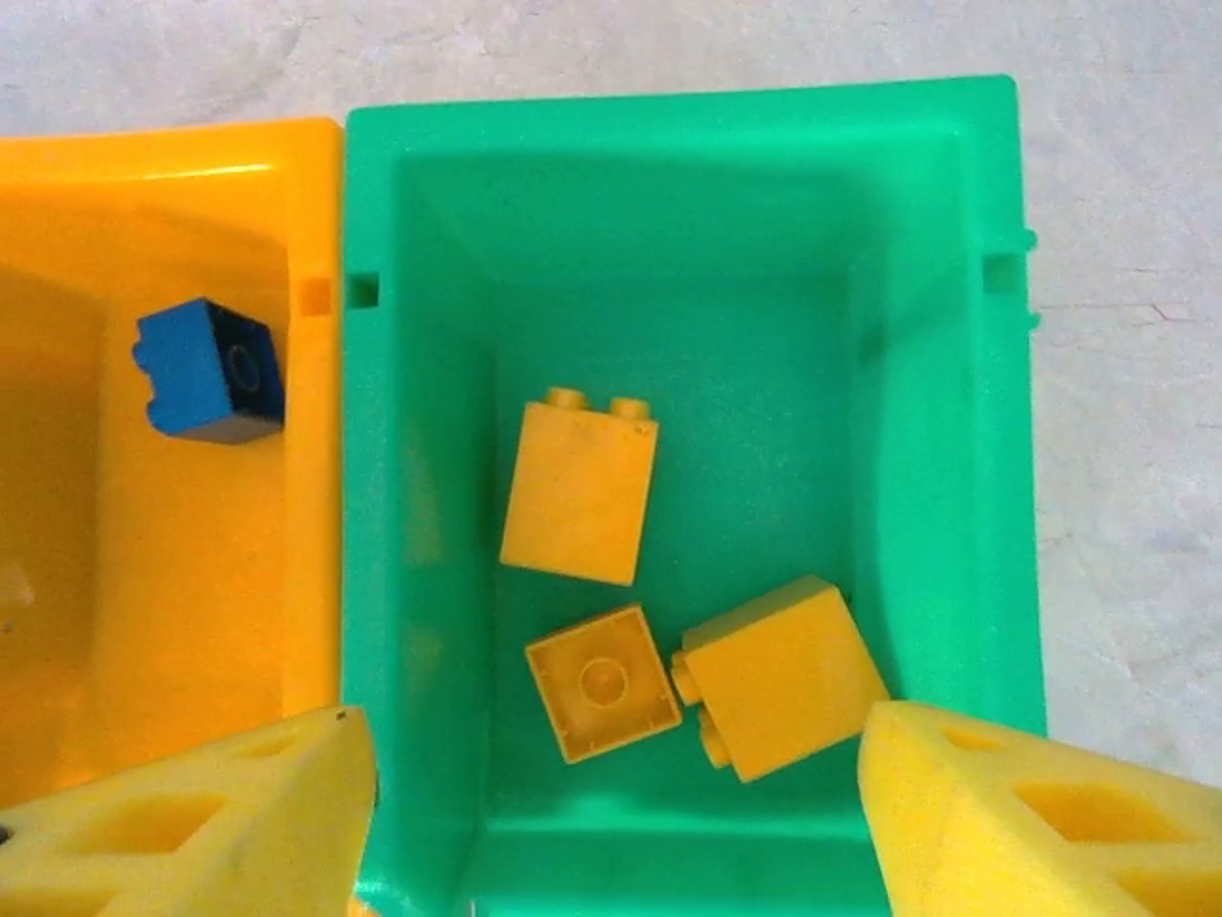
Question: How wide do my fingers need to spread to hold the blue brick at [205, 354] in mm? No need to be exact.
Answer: 32

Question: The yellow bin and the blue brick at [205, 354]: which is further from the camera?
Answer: yellow bin

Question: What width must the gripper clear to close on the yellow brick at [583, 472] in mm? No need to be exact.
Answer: 31

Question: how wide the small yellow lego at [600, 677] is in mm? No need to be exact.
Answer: 31

